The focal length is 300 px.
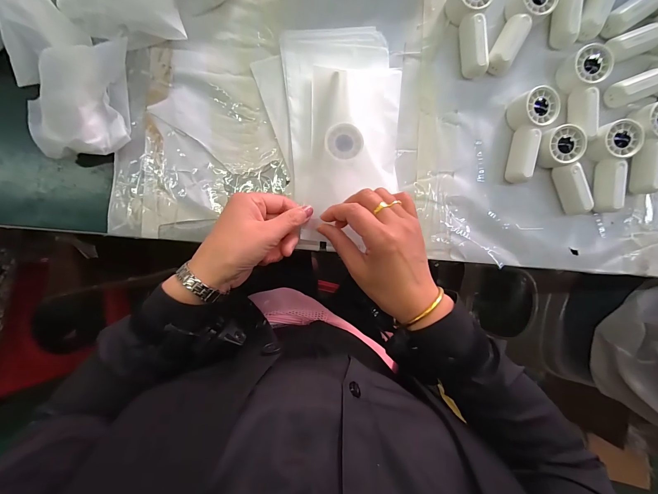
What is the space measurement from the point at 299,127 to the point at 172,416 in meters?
0.314

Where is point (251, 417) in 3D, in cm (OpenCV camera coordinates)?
(-4.5, 9.9, 17.3)

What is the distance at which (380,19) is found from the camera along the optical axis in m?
0.367

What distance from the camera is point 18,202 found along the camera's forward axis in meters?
0.345

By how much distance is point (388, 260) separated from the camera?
273 millimetres

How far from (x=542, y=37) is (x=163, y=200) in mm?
521

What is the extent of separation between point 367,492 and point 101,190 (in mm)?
406

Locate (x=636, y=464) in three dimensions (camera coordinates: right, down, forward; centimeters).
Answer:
(98.3, 69.5, 94.9)

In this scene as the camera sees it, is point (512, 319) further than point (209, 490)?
Yes

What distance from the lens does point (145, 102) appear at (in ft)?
1.180

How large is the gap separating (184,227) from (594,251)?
1.745 ft

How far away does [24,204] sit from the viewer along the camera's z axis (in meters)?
0.346

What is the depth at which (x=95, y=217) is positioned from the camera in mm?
350

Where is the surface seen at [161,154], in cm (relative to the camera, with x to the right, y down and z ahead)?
(-20.0, -11.0, 35.6)

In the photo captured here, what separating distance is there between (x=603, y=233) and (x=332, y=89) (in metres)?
0.401

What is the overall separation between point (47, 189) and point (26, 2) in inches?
7.56

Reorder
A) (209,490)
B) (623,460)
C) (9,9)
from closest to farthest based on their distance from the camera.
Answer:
(209,490) → (9,9) → (623,460)

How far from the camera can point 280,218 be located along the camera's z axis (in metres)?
0.308

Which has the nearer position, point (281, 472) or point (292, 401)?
point (281, 472)

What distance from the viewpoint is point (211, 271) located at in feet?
0.880

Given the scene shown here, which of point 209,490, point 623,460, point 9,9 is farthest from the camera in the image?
point 623,460

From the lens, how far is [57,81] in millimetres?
314

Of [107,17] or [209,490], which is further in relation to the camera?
[107,17]
